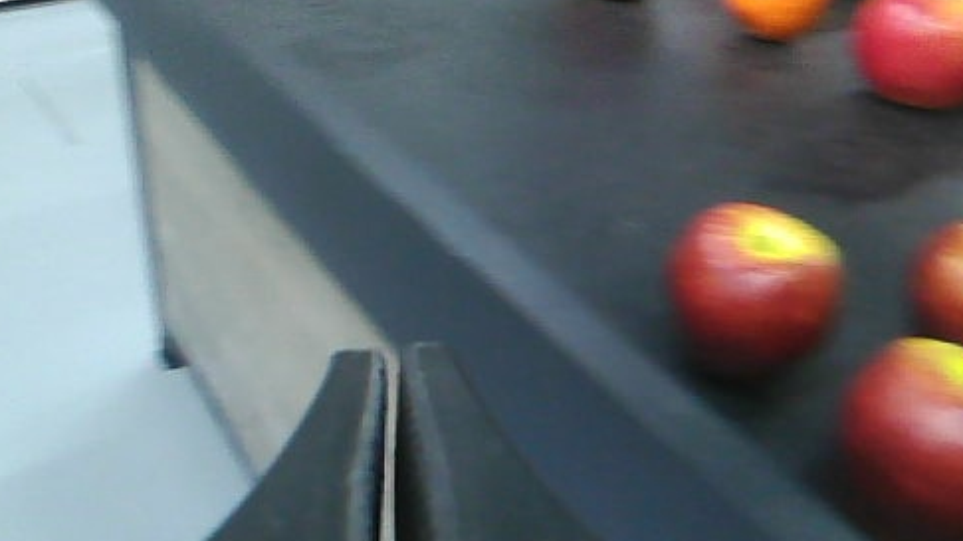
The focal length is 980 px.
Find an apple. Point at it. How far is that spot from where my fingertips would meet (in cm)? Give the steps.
Where the fingertips would meet: at (388, 422), depth ~ 12.0 cm
Apple: at (753, 274), depth ~ 45.2 cm
Forward = object depth - fingertip depth = 45.2 - 12.0 = 33.2 cm
Right of the fingertips ~ 16.8 cm
Down from the fingertips ~ 1.4 cm
Straight-line distance = sqrt(forward**2 + right**2 + down**2) = sqrt(33.2**2 + 16.8**2 + 1.4**2) = 37.2 cm
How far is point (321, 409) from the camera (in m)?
0.097
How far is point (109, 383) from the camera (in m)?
1.466
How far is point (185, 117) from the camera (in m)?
1.083
